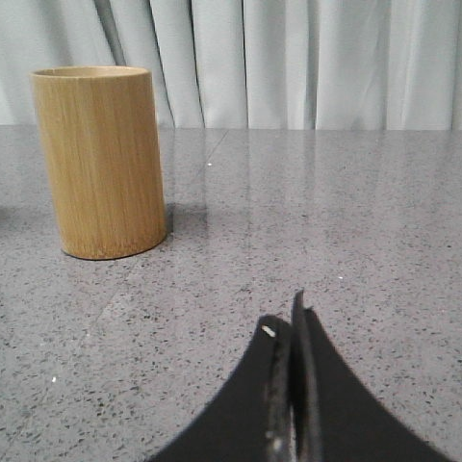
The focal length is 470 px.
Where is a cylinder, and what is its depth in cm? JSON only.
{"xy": [101, 159], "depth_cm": 32.4}
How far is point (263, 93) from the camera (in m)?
0.744
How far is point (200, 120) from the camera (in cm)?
76.9
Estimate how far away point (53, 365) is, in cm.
24.7
